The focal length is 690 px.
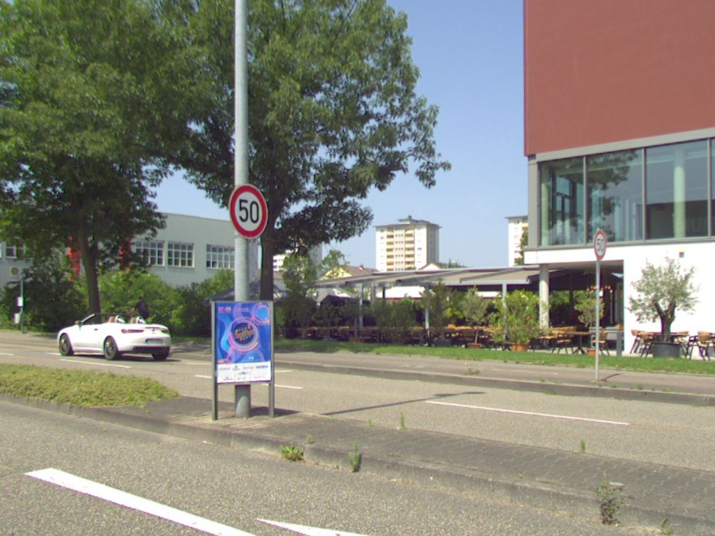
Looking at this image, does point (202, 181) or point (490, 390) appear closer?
point (490, 390)

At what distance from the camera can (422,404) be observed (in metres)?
10.9

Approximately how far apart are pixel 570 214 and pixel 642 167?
28.1 ft

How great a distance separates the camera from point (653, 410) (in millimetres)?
11111

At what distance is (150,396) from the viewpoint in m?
8.89

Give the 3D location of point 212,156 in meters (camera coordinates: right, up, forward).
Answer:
(-4.87, 3.64, 23.31)

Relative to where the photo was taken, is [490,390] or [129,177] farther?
[129,177]

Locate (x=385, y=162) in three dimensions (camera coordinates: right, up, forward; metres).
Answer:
(0.88, 3.29, 22.44)

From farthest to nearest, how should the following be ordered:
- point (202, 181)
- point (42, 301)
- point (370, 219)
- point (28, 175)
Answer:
point (42, 301), point (28, 175), point (202, 181), point (370, 219)

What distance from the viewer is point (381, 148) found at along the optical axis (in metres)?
20.1

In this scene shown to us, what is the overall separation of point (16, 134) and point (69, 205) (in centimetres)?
667

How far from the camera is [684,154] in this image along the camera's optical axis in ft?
78.0

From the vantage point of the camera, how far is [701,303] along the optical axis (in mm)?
22792

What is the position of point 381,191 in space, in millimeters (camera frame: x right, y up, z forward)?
(785, 2447, 22855)

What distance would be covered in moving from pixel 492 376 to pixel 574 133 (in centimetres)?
1351

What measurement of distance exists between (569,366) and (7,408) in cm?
1233

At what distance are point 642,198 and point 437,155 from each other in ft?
23.7

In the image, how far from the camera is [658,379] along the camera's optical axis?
14.5 meters

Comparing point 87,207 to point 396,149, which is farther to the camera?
point 87,207

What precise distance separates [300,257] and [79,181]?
904 centimetres

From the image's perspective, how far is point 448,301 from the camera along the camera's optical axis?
970 inches

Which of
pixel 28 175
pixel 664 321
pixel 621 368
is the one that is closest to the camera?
pixel 621 368

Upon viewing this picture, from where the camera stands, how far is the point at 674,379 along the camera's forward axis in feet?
46.9
